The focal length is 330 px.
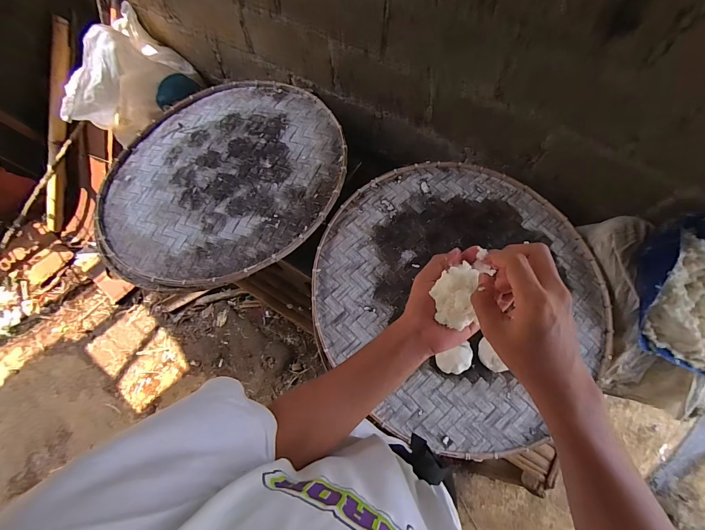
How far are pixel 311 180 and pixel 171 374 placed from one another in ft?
3.172

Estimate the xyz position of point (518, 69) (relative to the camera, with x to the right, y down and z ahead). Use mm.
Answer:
(358, -422, 714)

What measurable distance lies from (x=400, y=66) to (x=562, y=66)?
37.0 centimetres

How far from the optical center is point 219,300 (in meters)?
1.421

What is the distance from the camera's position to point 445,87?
853mm

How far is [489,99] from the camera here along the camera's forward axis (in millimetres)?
818

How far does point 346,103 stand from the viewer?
1049 millimetres

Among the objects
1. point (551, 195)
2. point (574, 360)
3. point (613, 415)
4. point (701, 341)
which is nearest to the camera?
point (574, 360)

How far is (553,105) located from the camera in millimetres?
751

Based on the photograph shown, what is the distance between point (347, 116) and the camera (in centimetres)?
109.0

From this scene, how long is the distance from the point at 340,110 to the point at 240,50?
37.8 centimetres

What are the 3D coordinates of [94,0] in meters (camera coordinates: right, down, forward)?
(-0.890, -0.909, 1.141)

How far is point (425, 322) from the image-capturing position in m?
0.411

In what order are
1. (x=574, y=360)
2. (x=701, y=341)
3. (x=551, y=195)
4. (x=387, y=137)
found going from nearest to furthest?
(x=574, y=360) → (x=701, y=341) → (x=551, y=195) → (x=387, y=137)

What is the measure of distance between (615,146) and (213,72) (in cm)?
128.9

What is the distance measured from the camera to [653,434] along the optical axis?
1245mm

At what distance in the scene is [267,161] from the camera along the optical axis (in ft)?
2.991

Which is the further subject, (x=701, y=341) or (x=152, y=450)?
(x=701, y=341)

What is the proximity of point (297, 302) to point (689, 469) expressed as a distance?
1660 millimetres

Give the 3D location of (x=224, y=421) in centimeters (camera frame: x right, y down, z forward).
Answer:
(-10.9, 13.3, 28.2)

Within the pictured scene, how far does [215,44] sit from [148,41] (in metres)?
0.295

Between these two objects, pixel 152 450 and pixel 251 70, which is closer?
pixel 152 450
